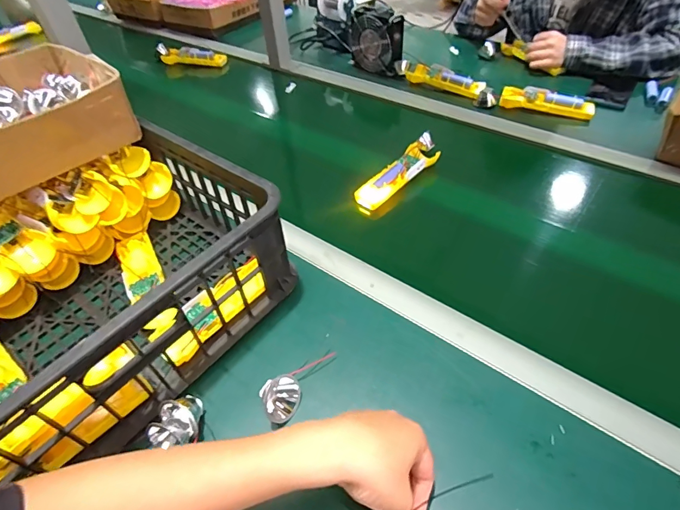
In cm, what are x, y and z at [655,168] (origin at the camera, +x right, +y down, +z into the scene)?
(49.2, -13.6, 64.0)

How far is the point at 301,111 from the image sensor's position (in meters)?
1.173

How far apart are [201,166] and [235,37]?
35.44 inches

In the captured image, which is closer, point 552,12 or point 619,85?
point 619,85

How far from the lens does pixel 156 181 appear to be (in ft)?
1.958

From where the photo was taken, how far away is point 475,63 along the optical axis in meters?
0.977

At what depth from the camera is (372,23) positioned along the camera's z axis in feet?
2.860

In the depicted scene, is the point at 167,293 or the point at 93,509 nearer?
the point at 93,509

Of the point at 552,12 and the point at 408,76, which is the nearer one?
the point at 408,76

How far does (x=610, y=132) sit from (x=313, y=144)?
0.759 m

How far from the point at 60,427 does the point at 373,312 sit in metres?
0.316

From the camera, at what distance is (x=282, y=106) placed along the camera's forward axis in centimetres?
114.4

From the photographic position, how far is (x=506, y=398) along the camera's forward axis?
40.3 centimetres

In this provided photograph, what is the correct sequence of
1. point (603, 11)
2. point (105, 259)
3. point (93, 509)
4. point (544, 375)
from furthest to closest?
1. point (603, 11)
2. point (105, 259)
3. point (544, 375)
4. point (93, 509)

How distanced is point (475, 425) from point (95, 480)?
312mm

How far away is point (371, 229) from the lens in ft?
4.585

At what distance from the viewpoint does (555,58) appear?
0.860 meters

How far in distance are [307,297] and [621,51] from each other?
837 millimetres

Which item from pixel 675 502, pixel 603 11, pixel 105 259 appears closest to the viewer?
pixel 675 502

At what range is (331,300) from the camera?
19.55 inches

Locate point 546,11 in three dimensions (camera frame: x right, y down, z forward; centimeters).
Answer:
(51.2, -60.4, 101.5)

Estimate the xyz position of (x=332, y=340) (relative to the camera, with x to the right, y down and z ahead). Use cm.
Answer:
(-0.8, 9.6, 46.1)

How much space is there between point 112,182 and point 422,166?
44.4 centimetres
